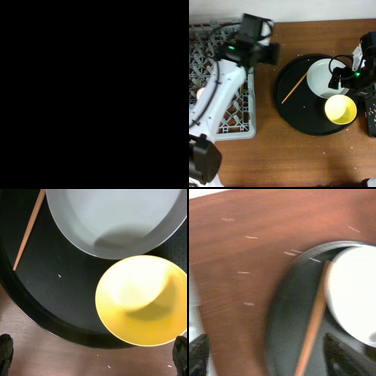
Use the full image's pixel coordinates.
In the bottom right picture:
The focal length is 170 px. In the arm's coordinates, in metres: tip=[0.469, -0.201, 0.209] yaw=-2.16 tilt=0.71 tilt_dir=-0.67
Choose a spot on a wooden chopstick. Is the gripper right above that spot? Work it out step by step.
Wooden chopstick: pixel (312, 329)
Where the gripper would land: (257, 331)
Error right in the picture ≈ 0.099 m
Error up in the picture ≈ 0.005 m
Picture right, in the arm's axes = (cos(yaw), sin(yaw)) = (cos(-2.16), sin(-2.16)) = (-0.556, -0.831)
Picture up, in the arm's axes = (-sin(yaw), cos(yaw)) = (0.831, -0.556)
Move = error right · picture right + error up · picture up = 0.099 · (-0.556, -0.831) + 0.005 · (0.831, -0.556) = (-0.051, -0.085) m
Goal = tip + move = (0.469, -0.201) + (-0.051, -0.085) = (0.418, -0.286) m
Length of the move = √((-0.051)² + (-0.085)²) = 0.099 m
Lined up (within 0.02 m)? 0.099 ≥ 0.02, so no
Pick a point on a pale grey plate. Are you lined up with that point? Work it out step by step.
Pale grey plate: pixel (372, 298)
Where the gripper would land: (257, 331)
Error right in the picture ≈ 0.223 m
Error up in the picture ≈ 0.065 m
Picture right, in the arm's axes = (cos(yaw), sin(yaw)) = (cos(-2.16), sin(-2.16)) = (-0.556, -0.831)
Picture up, in the arm's axes = (-sin(yaw), cos(yaw)) = (0.831, -0.556)
Move = error right · picture right + error up · picture up = 0.223 · (-0.556, -0.831) + 0.065 · (0.831, -0.556) = (-0.070, -0.221) m
Goal = tip + move = (0.469, -0.201) + (-0.070, -0.221) = (0.399, -0.422) m
Length of the move = √((-0.070)² + (-0.221)²) = 0.232 m
Lined up (within 0.02 m)? 0.232 ≥ 0.02, so no
